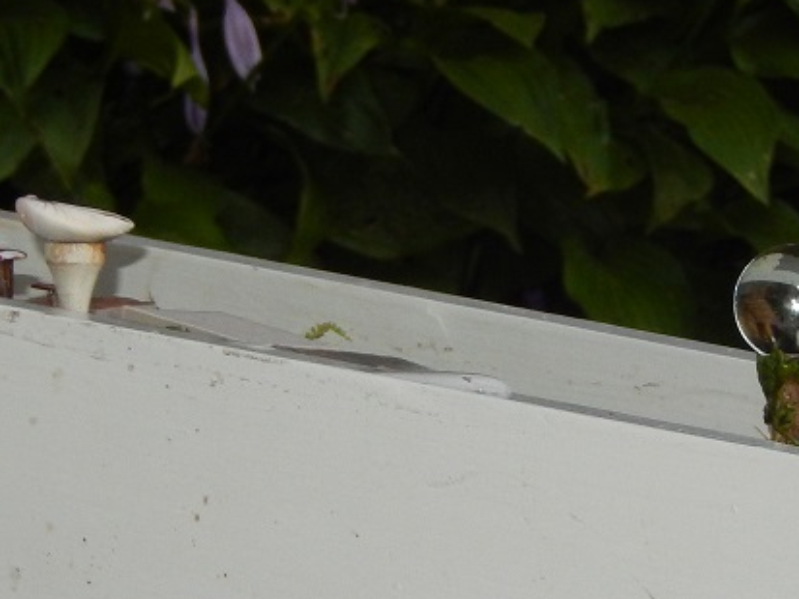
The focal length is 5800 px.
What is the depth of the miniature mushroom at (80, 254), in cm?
120.3
